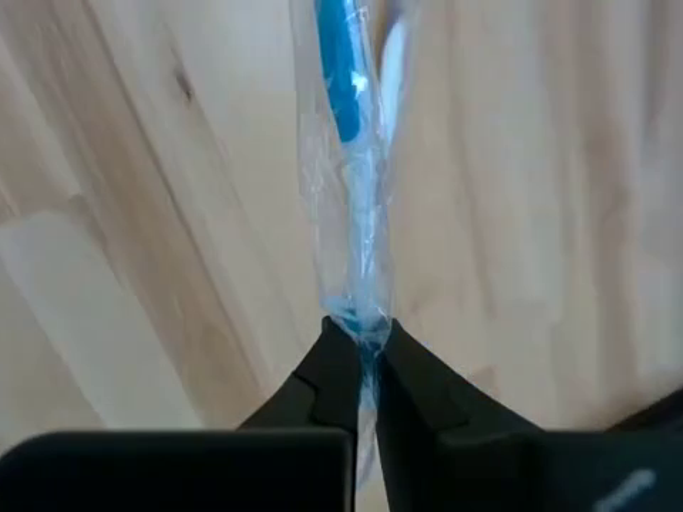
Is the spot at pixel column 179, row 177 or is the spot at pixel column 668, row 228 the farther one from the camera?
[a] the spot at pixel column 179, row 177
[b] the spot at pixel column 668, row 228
[b] the spot at pixel column 668, row 228
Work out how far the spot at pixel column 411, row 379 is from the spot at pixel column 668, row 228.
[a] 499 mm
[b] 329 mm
[b] 329 mm
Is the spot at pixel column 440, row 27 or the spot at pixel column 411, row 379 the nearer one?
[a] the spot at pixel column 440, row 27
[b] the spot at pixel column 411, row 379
[b] the spot at pixel column 411, row 379
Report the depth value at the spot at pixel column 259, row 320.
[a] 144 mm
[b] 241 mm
[b] 241 mm
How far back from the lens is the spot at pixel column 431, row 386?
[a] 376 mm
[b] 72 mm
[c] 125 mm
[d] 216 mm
[b] 72 mm
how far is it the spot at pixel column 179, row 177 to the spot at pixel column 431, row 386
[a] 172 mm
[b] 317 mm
[a] 172 mm
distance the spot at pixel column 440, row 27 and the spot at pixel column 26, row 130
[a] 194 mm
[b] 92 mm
[a] 194 mm
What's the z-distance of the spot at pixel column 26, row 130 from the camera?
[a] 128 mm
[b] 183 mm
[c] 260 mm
[b] 183 mm
